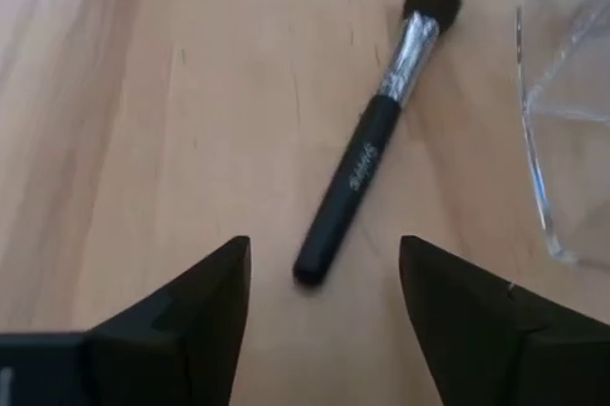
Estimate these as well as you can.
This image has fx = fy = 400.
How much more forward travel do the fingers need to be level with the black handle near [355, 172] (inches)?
That'd be 1 inch.
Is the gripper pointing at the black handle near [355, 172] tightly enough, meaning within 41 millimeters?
Yes.
